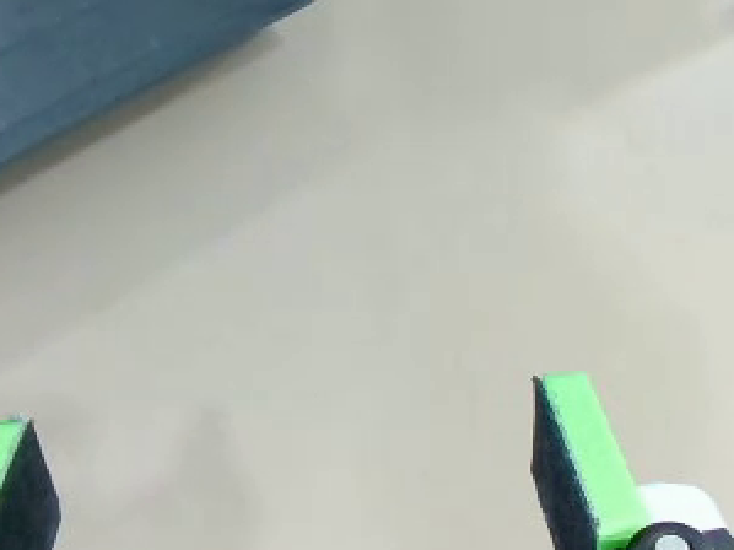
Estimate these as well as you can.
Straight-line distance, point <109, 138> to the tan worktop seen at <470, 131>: 19 centimeters.
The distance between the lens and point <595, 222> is 49 centimeters.
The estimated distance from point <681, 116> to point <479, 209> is 16 centimeters.
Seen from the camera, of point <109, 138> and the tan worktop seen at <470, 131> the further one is the tan worktop seen at <470, 131>.
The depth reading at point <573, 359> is 47 centimeters.
